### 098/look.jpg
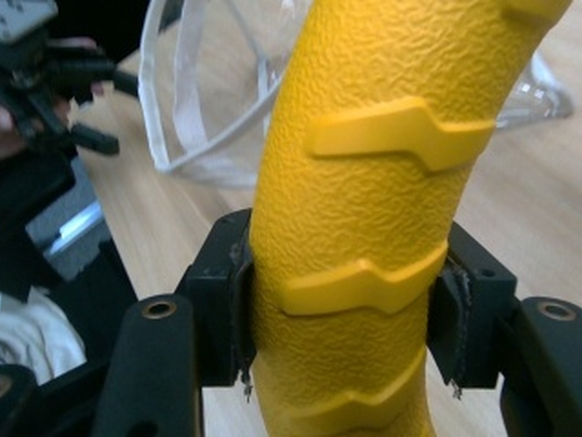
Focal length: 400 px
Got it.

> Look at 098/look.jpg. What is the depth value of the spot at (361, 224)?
Around 6.2 centimeters
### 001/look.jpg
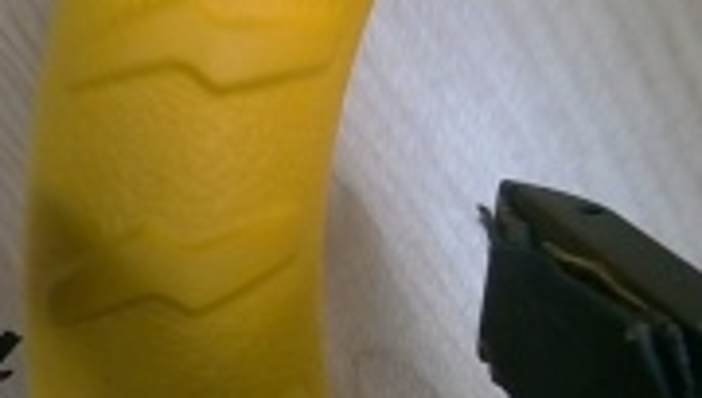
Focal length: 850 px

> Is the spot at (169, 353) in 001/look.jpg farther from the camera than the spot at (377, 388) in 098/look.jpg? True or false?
True
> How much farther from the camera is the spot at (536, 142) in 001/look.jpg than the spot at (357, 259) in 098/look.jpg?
8.3 centimeters
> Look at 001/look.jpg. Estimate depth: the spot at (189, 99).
Around 9.5 centimeters
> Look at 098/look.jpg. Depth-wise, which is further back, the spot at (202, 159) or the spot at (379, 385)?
The spot at (202, 159)
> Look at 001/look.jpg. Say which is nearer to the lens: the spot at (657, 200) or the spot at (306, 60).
The spot at (306, 60)
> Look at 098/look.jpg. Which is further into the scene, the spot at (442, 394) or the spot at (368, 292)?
The spot at (442, 394)
